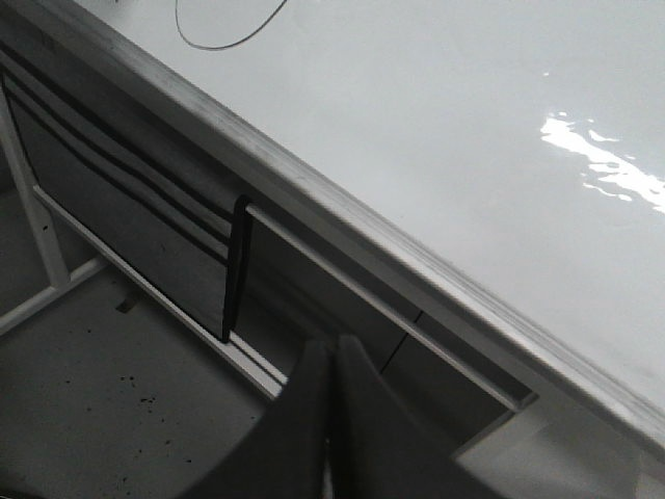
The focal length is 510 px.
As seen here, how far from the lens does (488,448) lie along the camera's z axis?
464mm

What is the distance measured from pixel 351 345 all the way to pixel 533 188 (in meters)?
0.24

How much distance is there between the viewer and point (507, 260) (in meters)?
0.32

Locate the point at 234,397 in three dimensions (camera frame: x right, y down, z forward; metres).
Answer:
(-0.221, 0.343, 1.103)

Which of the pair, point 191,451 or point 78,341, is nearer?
point 191,451

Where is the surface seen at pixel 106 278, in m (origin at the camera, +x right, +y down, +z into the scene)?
(-0.547, 0.093, 1.217)

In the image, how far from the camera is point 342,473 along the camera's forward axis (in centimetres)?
9.2

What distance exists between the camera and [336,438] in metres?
0.10

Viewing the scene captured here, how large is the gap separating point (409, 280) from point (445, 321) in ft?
0.17

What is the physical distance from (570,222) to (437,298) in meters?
0.10

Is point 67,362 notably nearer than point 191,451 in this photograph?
No

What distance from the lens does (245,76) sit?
0.38 m

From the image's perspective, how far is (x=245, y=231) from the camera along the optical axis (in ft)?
1.69

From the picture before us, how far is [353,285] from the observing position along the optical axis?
44.9cm

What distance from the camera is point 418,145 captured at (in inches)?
13.07

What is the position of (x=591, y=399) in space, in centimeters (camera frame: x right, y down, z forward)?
(15.2, 9.6, 30.6)

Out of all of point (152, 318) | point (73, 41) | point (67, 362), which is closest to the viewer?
point (73, 41)

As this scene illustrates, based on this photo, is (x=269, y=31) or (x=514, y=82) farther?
(x=269, y=31)

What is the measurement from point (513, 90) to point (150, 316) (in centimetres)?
106.1

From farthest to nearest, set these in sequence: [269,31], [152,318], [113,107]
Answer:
1. [152,318]
2. [113,107]
3. [269,31]

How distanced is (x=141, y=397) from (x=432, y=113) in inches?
38.22

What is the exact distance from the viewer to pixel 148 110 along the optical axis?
19.50 inches

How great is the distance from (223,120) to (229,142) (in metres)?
0.02
